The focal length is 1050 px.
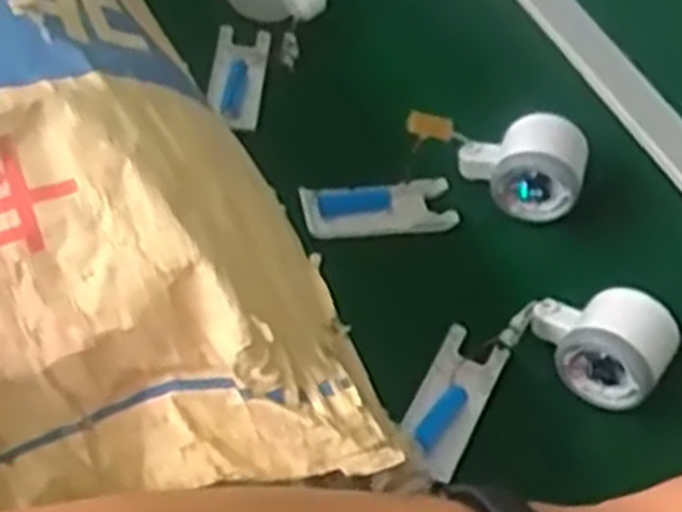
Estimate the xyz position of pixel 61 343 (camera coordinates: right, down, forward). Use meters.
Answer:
(-0.128, 0.040, 0.469)

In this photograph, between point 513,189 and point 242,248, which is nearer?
point 242,248

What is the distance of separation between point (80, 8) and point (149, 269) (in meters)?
0.163

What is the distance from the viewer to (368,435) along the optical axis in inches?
18.98

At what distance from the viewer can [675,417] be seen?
712mm

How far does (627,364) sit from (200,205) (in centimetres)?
29.6

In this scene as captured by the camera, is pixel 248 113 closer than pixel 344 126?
Yes

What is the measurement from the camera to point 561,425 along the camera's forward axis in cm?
72.2

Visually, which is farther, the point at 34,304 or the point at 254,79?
the point at 254,79

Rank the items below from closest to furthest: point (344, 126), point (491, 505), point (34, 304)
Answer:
point (491, 505) → point (34, 304) → point (344, 126)

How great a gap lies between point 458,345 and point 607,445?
0.454 ft

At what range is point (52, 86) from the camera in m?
0.486

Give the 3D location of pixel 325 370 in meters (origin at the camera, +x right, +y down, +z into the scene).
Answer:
(-0.008, 0.055, 0.499)

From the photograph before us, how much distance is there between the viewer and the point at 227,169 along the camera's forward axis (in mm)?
521

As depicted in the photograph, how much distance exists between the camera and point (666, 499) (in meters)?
0.470

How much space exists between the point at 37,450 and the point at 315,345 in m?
0.141

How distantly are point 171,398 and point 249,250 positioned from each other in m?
0.081

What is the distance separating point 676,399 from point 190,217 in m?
0.385

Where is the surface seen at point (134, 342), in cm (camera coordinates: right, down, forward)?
(-9.5, 4.0, 47.5)

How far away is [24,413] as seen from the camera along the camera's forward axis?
1.562 ft

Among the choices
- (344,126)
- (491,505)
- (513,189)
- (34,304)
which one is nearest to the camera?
(491,505)

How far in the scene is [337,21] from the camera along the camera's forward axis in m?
0.876

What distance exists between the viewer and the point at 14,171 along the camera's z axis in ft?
1.535
